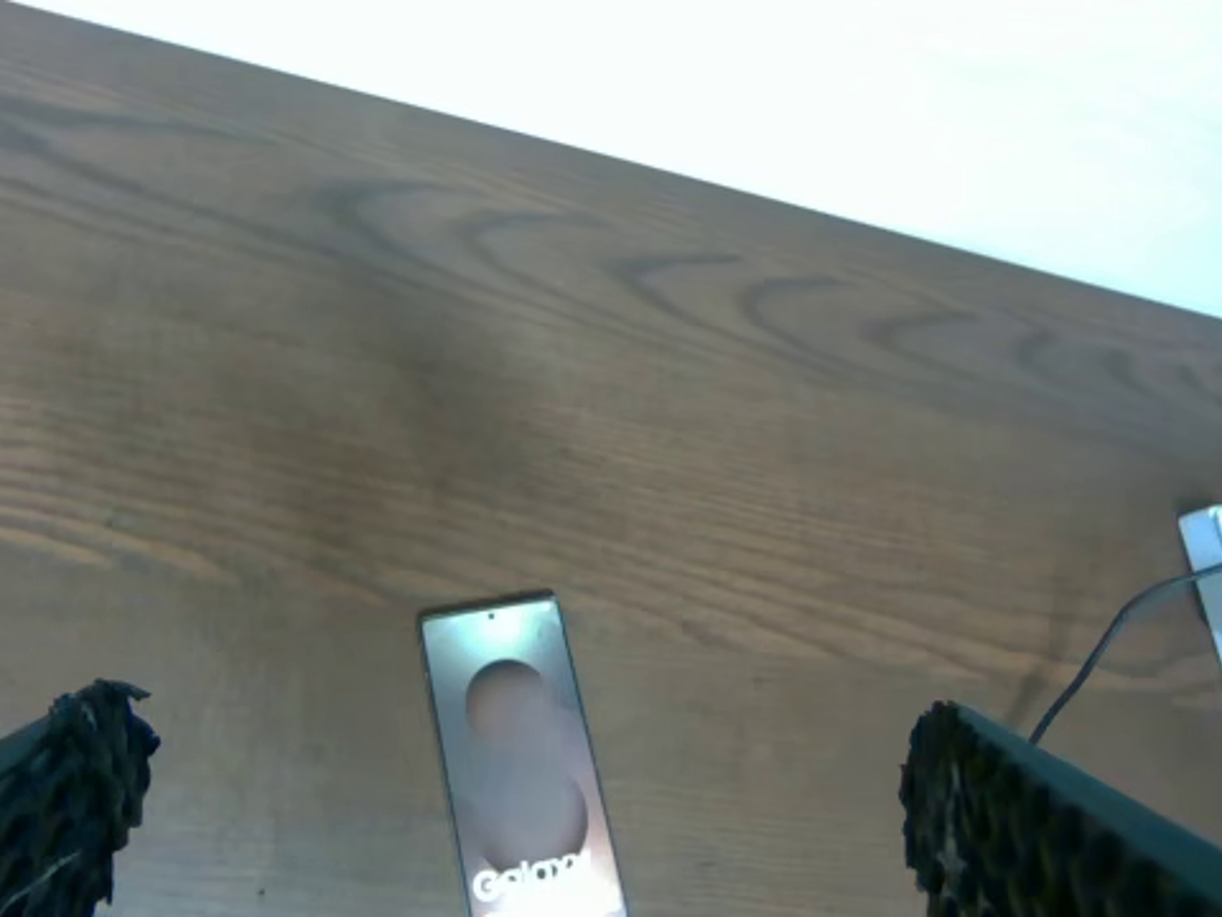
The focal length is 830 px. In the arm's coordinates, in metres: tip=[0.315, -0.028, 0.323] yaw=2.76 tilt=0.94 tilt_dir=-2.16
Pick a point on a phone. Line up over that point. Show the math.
Phone: at (510, 724)
Spot straight below the gripper: (324, 834)
Gap right in the image ≈ 0.088 m
Gap up in the image ≈ 0.052 m
Image right, in the arm's axes = (cos(yaw), sin(yaw)) = (cos(2.76), sin(2.76)) = (-0.928, 0.372)
Image up, in the arm's axes = (-sin(yaw), cos(yaw)) = (-0.372, -0.928)
Move = gap right × image right + gap up × image up = 0.088 × (-0.928, 0.372) + 0.052 × (-0.372, -0.928) = (-0.101, -0.016) m
Target = tip + move = (0.315, -0.028) + (-0.101, -0.016) = (0.214, -0.044) m
Length of the move = √((-0.101)² + (-0.016)²) = 0.102 m
Lined up before the move (within 0.02 m)? 0.102 ≥ 0.02, so no
